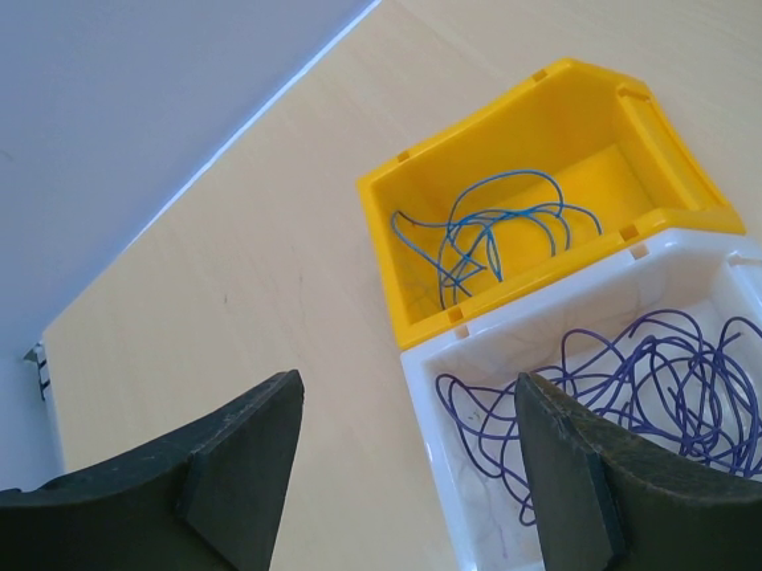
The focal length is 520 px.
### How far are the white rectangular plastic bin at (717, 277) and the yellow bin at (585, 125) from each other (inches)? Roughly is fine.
5 inches.

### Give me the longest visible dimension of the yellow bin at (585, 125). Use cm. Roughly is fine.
18 centimetres.

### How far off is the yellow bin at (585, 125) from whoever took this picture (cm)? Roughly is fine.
32 centimetres.

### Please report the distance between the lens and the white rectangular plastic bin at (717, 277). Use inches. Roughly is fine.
10 inches.

